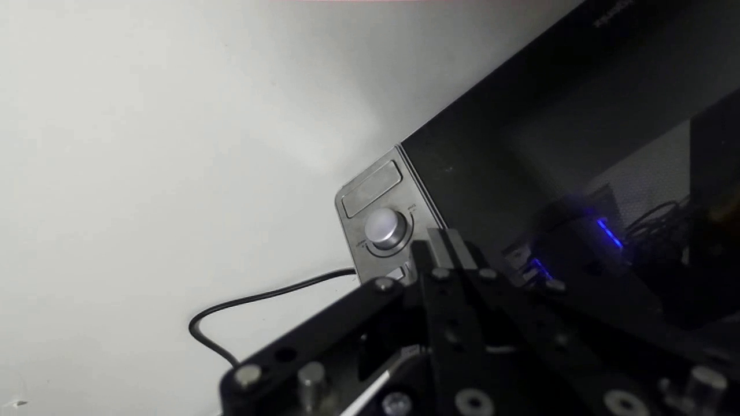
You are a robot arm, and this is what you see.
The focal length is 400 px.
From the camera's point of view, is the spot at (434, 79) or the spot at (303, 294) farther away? spot at (303, 294)
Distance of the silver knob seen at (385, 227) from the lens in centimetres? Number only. 29.9
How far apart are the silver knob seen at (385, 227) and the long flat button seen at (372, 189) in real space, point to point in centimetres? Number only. 5.2
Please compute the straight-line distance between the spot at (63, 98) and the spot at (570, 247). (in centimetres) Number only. 33.0
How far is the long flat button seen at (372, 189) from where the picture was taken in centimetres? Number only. 34.0
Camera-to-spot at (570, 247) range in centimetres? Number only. 23.2
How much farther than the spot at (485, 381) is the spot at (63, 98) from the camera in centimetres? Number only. 18.0
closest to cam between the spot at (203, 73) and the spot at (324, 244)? spot at (203, 73)
